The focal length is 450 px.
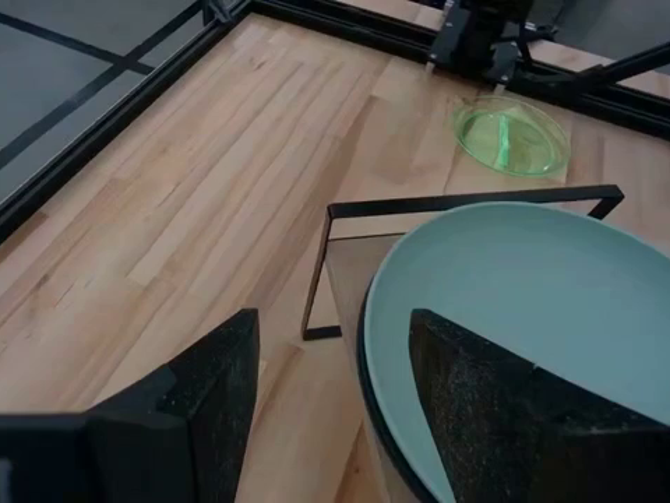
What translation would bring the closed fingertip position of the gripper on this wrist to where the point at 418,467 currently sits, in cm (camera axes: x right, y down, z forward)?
(3.2, 6.7, 7.4)

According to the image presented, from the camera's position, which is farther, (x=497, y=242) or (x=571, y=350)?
(x=497, y=242)

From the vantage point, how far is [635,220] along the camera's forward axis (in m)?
0.578

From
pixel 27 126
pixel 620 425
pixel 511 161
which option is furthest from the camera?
pixel 27 126

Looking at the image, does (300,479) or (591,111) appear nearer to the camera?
(300,479)

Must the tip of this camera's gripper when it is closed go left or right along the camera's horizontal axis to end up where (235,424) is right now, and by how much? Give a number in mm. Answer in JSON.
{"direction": "left", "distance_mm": 19}

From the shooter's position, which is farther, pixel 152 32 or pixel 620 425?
pixel 152 32

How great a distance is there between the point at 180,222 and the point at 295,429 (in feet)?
0.805

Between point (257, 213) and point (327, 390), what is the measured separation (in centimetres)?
21.0

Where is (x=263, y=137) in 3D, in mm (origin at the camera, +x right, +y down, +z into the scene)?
(-92, -145, 571)

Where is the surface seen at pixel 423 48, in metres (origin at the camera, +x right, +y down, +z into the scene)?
(0.138, -0.320, 0.725)

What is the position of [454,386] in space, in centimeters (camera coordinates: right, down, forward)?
(2.2, 2.5, 8.5)

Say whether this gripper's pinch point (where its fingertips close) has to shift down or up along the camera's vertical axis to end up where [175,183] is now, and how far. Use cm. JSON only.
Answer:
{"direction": "up", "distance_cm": 9.8}

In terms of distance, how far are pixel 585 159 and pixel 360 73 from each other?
336 mm

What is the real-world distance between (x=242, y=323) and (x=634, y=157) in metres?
0.722

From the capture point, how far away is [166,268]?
1.440 ft

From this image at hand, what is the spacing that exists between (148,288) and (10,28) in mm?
2472

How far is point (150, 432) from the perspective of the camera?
1.71 inches

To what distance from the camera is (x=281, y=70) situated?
2.179ft

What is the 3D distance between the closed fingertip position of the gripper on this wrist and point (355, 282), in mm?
175

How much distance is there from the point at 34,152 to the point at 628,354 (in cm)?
196.6

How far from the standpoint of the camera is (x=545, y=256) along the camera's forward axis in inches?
10.99

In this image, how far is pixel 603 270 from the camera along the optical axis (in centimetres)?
27.6

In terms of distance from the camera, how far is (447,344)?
8.7 centimetres

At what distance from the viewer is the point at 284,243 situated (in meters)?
0.478

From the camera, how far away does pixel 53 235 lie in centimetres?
44.1

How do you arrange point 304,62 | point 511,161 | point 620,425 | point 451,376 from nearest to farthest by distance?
point 620,425, point 451,376, point 511,161, point 304,62
